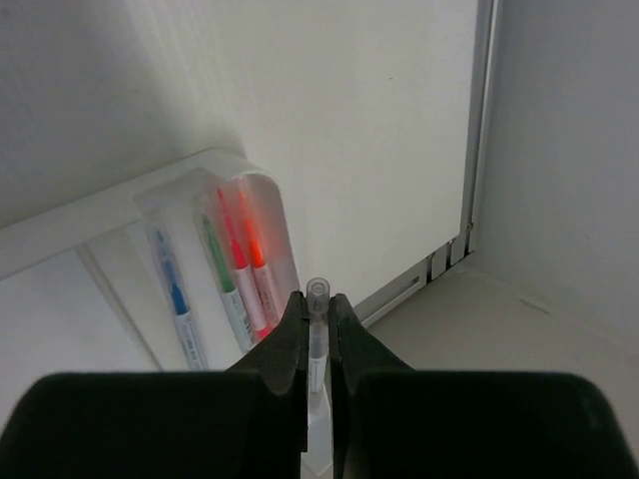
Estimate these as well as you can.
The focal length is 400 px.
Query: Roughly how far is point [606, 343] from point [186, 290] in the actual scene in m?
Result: 0.376 m
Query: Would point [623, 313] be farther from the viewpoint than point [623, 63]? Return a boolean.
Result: true
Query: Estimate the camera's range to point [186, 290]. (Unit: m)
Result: 0.200 m
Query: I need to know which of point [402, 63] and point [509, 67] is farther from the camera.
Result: point [509, 67]
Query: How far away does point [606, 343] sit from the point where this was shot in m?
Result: 0.357 m
